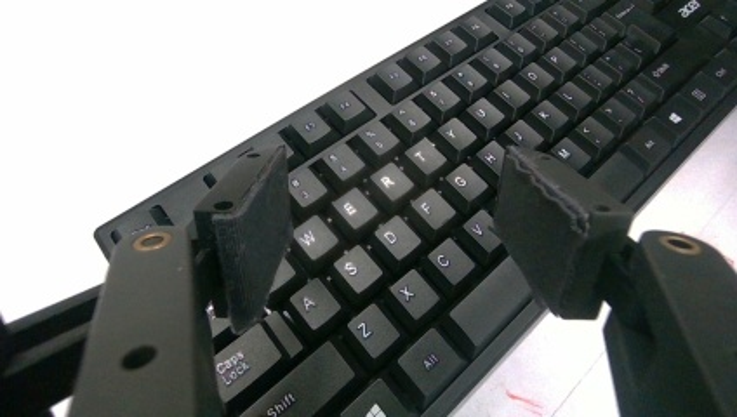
When you look at this photo, can you tell me which of the two, pixel (531, 238) or pixel (305, 282), is positioned farther away from the camera that took it?
pixel (305, 282)
Compute the norm of the vector from pixel (544, 332) to pixel (178, 157). (in millimeters) Just the number.
174
Is pixel (544, 332) further back in the scene than pixel (178, 157)? (yes/no)
no
Under 90 millimetres from the camera, pixel (689, 25)? (yes/no)
no
